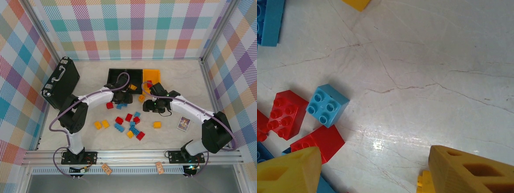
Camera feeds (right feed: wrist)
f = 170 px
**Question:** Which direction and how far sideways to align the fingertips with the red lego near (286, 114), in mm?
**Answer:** 94 mm left

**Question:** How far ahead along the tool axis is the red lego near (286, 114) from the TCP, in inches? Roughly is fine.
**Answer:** 3 in

